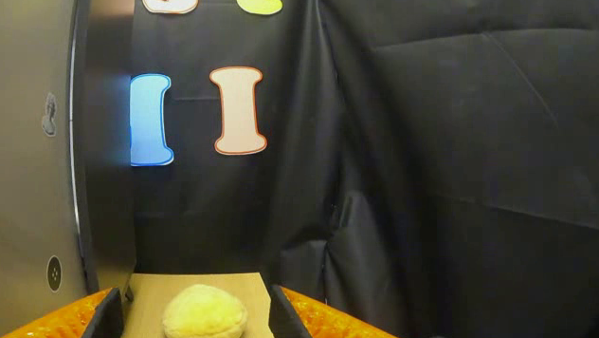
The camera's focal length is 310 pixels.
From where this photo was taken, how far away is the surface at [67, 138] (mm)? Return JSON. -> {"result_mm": 255}
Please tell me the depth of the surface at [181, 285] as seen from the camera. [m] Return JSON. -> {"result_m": 0.670}
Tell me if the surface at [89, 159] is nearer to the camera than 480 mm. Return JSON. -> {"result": true}
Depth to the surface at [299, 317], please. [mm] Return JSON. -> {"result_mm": 115}
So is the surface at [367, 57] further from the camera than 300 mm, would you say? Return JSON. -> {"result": true}
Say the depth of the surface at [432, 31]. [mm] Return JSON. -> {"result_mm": 559}
